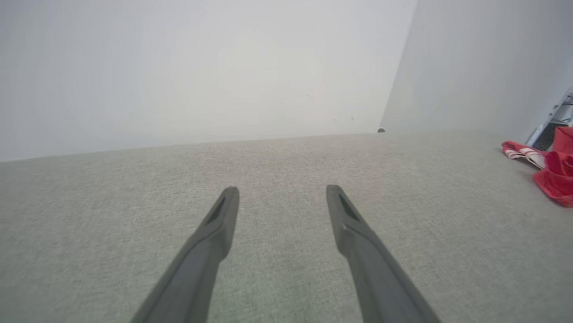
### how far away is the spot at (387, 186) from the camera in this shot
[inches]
It's roughly 9.8 inches from the lens.

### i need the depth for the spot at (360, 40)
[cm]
About 53.2 centimetres from the camera.

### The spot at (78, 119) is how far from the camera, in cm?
Approximately 43.4 centimetres.

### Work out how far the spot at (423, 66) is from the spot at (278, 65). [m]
Around 0.428 metres, point to point.

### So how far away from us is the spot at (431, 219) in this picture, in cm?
Looks like 20.9 centimetres.

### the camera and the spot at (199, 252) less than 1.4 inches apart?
No.

